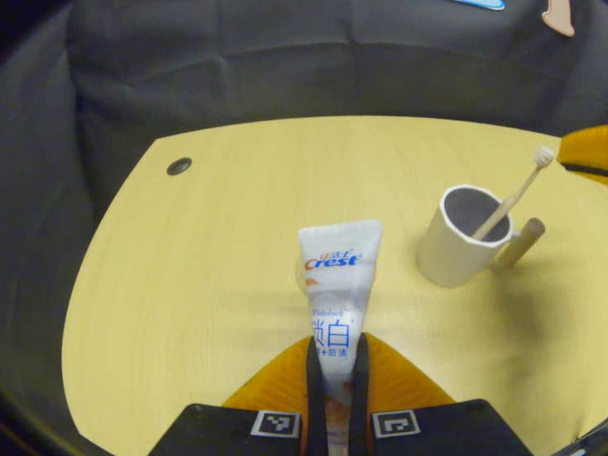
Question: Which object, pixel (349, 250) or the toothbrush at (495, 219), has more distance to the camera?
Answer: the toothbrush at (495, 219)

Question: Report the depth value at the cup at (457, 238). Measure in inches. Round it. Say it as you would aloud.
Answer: nine inches

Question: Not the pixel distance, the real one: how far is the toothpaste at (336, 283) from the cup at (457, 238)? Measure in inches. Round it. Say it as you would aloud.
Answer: six inches

